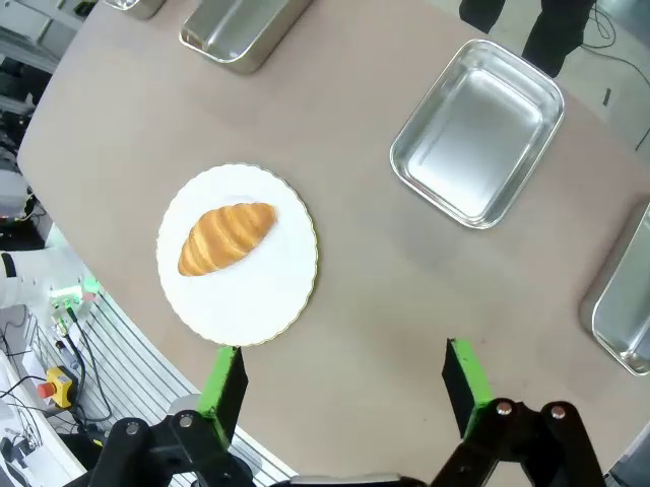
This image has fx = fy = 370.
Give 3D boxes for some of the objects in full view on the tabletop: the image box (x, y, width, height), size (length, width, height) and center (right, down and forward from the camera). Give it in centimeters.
1. silver metal tray: [390, 40, 174, 188]; [18.2, 13.3, 5.2]; [16.5, -11.8, 34.9] cm

